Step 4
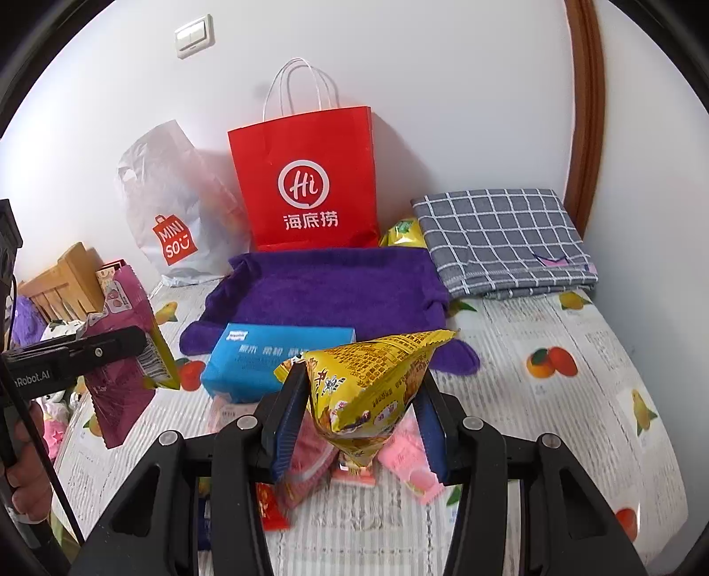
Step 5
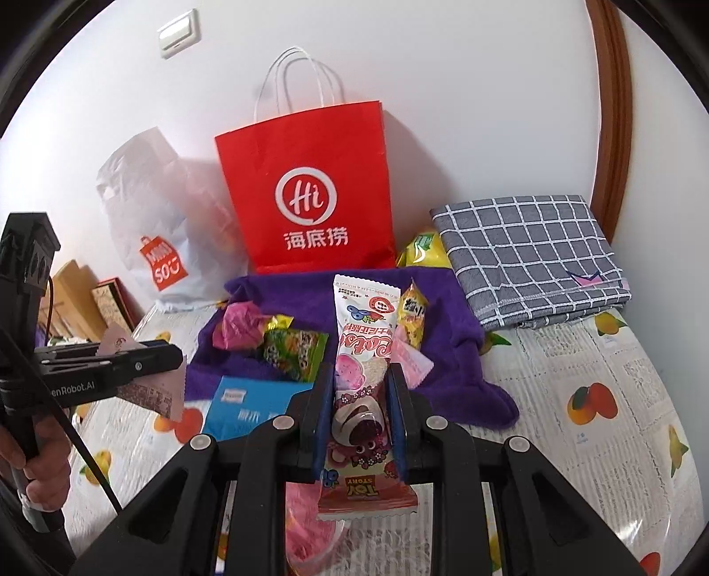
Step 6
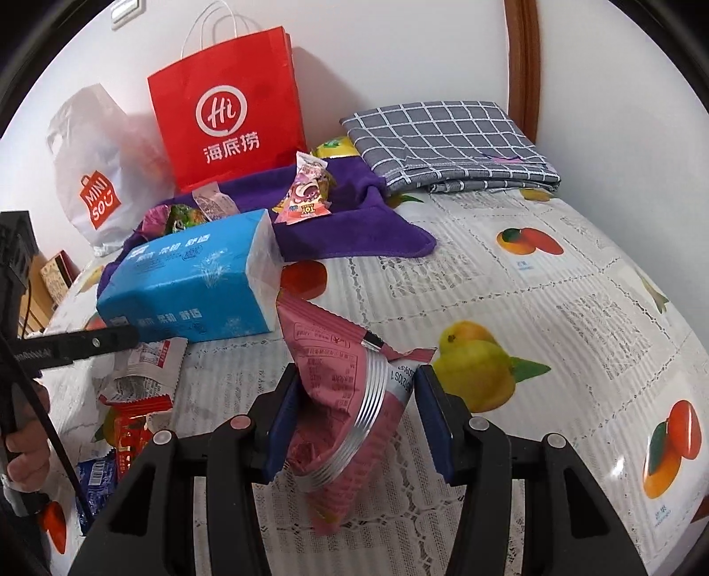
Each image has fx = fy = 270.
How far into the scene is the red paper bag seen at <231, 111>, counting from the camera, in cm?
The depth is 29.6 cm.
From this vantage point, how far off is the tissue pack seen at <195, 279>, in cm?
14.8 cm from the camera.
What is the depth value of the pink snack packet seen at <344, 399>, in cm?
Estimated at 9.6 cm.
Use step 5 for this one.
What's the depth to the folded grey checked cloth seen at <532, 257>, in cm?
Its depth is about 36.4 cm.
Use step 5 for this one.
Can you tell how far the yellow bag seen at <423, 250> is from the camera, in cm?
The depth is 40.5 cm.
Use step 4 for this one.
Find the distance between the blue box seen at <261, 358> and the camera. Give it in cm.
It's roughly 25.3 cm from the lens.
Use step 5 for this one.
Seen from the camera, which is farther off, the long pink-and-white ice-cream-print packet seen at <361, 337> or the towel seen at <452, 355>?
The towel, by depth.
